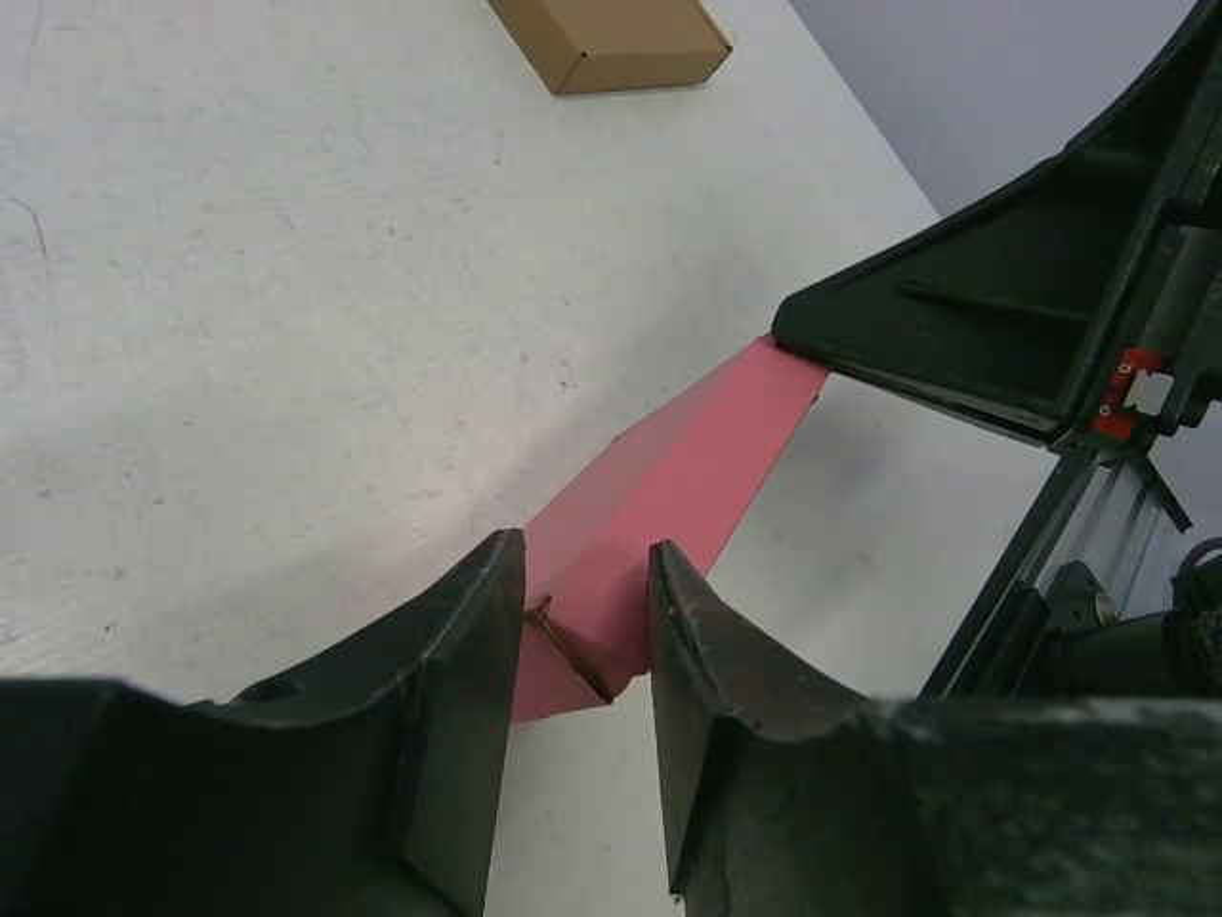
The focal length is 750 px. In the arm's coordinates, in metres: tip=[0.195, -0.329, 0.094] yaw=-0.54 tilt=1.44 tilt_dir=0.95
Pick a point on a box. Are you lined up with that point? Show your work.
Box: pixel (587, 46)
Where the gripper would land if lowered vertically: (568, 562)
Offset right in the picture: about 0.025 m
Offset up in the picture: about 0.275 m
Picture right, in the arm's axes = (cos(yaw), sin(yaw)) = (cos(-0.54), sin(-0.54)) = (0.858, -0.514)
Picture up, in the arm's axes = (-sin(yaw), cos(yaw)) = (0.514, 0.858)
Move = offset right * picture right + offset up * picture up = 0.025 * (0.858, -0.514) + 0.275 * (0.514, 0.858) = (0.163, 0.223) m
Target = tip + move = (0.195, -0.329) + (0.163, 0.223) = (0.358, -0.106) m
Length of the move = sqrt(0.163^2 + 0.223^2) = 0.276 m
Lined up (within 0.02 m)? 0.276 >= 0.02, so no
